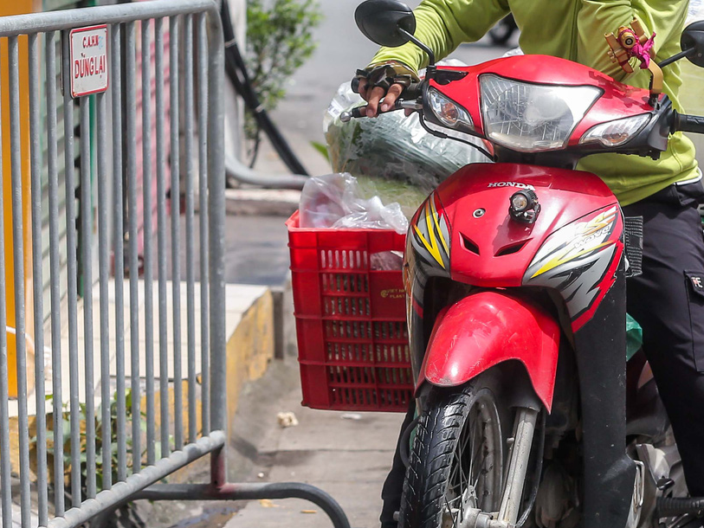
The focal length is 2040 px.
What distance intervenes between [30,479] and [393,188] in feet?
3.81

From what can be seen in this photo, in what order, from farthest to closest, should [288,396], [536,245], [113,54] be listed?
1. [288,396]
2. [113,54]
3. [536,245]

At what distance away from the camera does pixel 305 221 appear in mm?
5061

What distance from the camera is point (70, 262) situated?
4.92 m

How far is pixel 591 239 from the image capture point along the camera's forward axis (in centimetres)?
431

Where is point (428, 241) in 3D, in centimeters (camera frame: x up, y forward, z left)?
(5, 437, -16)

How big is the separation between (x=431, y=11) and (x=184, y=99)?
967 millimetres

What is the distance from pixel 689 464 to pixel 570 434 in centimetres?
34

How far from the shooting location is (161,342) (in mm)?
5340

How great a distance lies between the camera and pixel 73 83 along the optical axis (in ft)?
15.8

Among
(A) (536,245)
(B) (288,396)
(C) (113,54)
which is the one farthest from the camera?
(B) (288,396)

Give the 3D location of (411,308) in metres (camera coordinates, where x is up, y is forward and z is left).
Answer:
(-0.10, 4.45, -0.13)

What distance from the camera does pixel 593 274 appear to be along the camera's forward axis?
14.2ft

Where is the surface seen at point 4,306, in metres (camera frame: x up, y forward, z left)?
(-0.09, 4.50, 0.77)

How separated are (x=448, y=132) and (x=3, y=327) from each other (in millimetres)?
1062

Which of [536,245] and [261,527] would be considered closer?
[536,245]

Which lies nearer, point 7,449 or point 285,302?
point 7,449

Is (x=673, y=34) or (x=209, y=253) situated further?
(x=209, y=253)

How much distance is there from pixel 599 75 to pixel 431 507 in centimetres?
102

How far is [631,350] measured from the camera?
4.65 meters

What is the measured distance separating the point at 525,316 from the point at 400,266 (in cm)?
70

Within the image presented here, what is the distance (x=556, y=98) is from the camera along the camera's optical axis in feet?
14.1

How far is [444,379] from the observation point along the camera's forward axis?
160 inches
